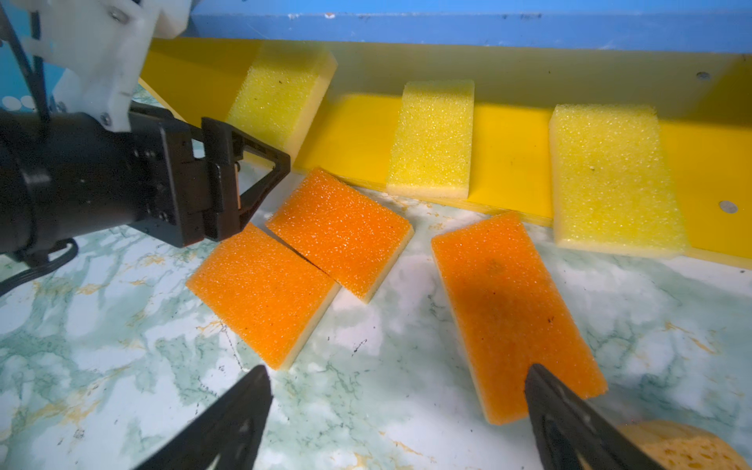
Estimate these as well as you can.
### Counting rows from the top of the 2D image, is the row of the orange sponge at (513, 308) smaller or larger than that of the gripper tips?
The row number is smaller for the orange sponge at (513, 308).

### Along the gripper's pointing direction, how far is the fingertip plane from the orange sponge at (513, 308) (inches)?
2.9 inches more.

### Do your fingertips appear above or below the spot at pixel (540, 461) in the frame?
The fingertips appear above the spot at pixel (540, 461) in the frame.

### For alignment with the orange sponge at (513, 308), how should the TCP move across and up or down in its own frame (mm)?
You'd move 82 millimeters right and 34 millimeters down.

